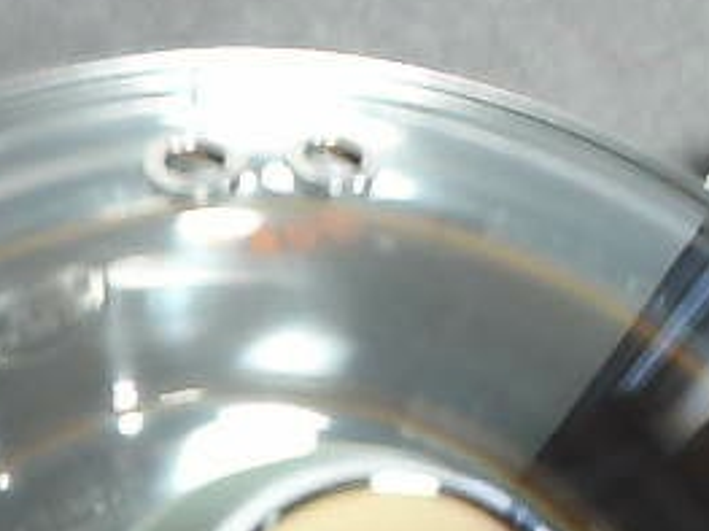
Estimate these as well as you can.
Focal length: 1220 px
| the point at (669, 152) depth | 42 cm |
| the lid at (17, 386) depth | 23 cm |
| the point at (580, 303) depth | 22 cm |
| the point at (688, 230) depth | 22 cm |
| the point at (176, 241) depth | 22 cm |
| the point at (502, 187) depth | 22 cm |
